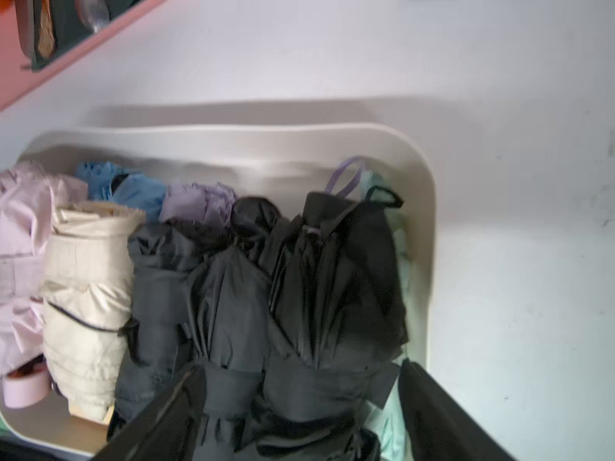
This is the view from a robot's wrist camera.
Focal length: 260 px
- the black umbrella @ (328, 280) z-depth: 0.145 m
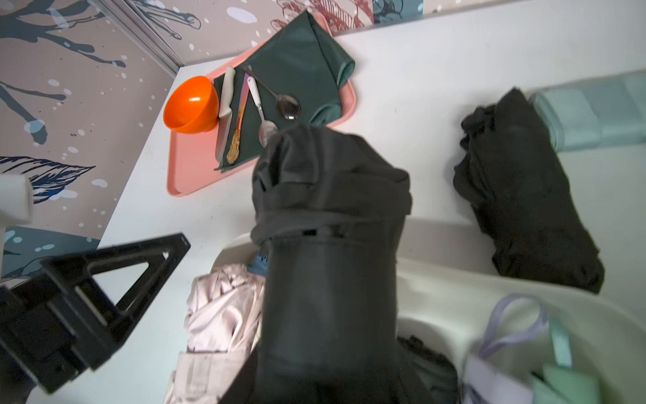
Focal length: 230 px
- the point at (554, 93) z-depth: 0.243 m
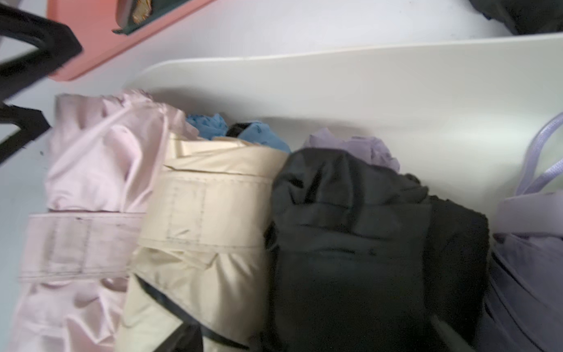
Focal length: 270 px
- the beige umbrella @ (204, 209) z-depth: 0.120 m
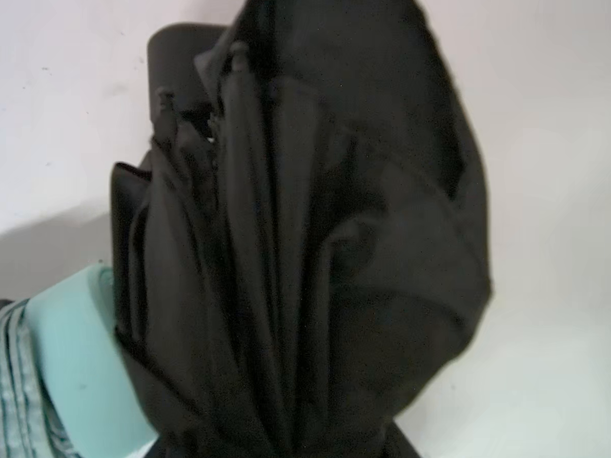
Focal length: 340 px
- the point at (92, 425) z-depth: 0.090 m
